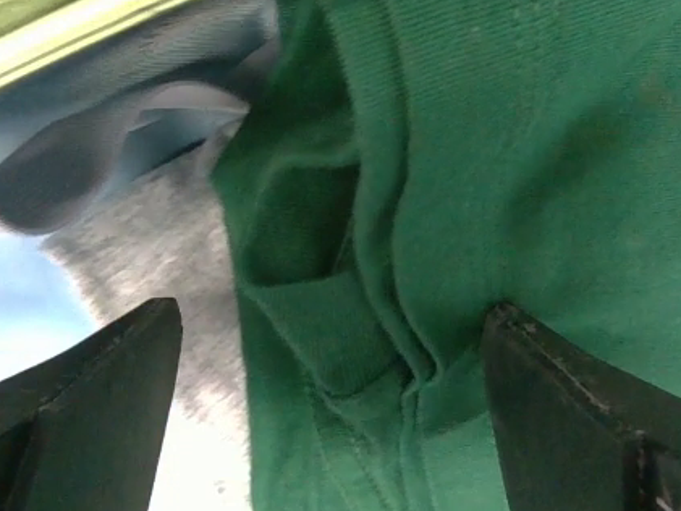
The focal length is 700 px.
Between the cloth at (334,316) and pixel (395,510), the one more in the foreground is the cloth at (334,316).
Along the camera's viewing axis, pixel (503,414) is 13 cm out.
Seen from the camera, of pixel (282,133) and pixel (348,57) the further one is pixel (282,133).
